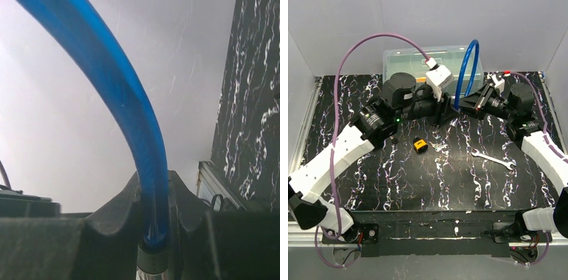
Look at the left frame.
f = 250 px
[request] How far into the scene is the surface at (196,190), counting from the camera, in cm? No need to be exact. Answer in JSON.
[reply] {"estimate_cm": 94}
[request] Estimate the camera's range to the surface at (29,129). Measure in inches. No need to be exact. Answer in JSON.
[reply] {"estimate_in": 32}
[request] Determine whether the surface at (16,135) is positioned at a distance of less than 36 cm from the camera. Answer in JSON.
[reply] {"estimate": false}
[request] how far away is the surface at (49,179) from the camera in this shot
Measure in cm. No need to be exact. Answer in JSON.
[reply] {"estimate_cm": 86}
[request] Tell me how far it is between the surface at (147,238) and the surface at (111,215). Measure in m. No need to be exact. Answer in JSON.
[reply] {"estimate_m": 0.04}
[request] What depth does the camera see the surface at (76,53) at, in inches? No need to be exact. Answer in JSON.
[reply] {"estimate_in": 3}
